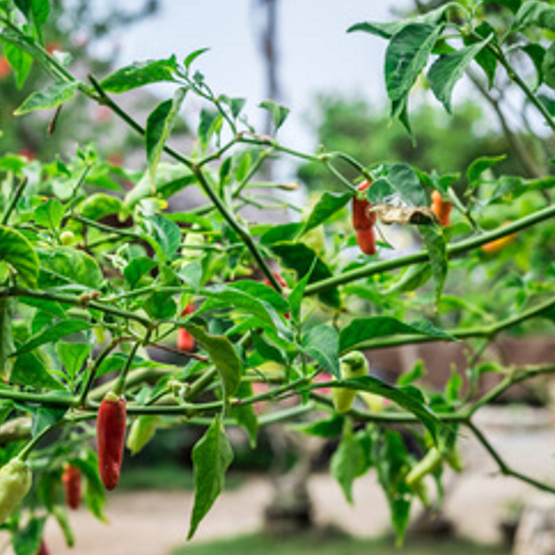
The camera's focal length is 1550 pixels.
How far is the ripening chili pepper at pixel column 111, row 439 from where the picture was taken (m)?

0.689 metres

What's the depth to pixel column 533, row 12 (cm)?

68.3 centimetres

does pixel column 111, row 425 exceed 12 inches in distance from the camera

yes

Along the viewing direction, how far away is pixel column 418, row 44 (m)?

0.677 metres

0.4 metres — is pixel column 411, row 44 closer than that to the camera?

no

